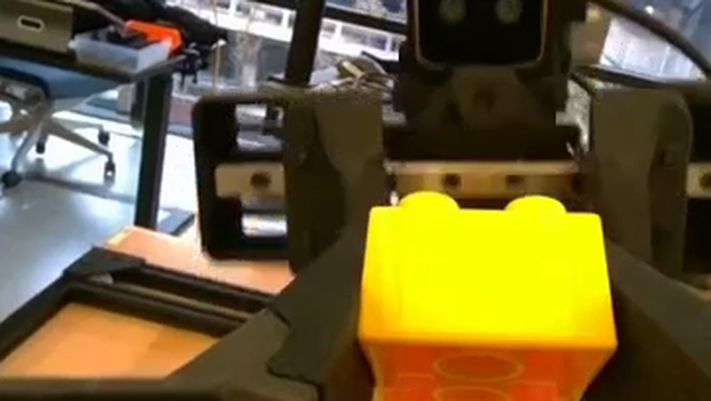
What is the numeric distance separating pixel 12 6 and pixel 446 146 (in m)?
1.936

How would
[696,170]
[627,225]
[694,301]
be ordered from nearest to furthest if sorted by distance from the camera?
[694,301] < [627,225] < [696,170]

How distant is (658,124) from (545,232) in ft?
0.352

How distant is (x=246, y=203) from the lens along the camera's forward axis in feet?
0.726

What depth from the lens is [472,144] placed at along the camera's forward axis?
22.0cm

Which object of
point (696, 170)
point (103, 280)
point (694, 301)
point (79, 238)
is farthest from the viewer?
point (79, 238)

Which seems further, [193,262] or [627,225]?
[193,262]

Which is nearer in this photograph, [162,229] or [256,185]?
[256,185]

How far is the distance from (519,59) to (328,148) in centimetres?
7.7

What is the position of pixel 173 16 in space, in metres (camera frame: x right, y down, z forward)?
(-0.617, -0.631, 2.198)

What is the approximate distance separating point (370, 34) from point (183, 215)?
1311 millimetres

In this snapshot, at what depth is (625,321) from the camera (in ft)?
0.250

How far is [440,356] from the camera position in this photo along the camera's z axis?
3.23 inches

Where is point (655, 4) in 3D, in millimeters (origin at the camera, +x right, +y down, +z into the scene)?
(1557, -1014, 3090)

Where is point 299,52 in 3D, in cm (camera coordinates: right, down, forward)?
(-9.7, -26.4, 112.6)

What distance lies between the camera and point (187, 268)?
76.2 centimetres

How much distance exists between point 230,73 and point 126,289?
114.36 inches

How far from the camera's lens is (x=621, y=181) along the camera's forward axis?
16.8 cm

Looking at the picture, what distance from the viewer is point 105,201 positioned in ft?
9.248

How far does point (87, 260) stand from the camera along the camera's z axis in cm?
73.1

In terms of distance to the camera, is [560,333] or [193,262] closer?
[560,333]

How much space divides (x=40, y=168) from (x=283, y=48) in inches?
50.31

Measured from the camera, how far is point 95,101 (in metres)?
3.400
